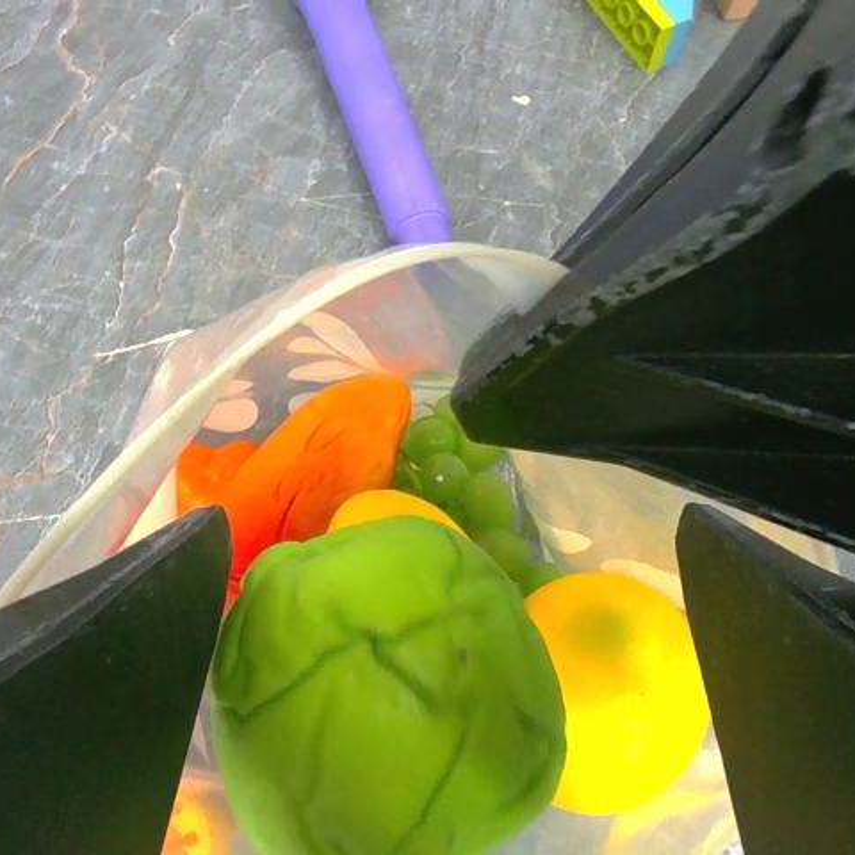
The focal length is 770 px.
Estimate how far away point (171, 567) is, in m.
0.119
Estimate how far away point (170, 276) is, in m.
0.380
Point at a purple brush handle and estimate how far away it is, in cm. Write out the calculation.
Position in the image: (403, 159)
Edge pixels: (349, 130), (406, 106)
Apparent size = √((406 - 349)² + (130 - 106)²) = 62 px
Physical size ≈ 3.1 cm
Distance from the camera = focal length × physical size / apparent size = 770 × 3.1 / 62 = 38.5 cm
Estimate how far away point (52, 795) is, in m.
0.085
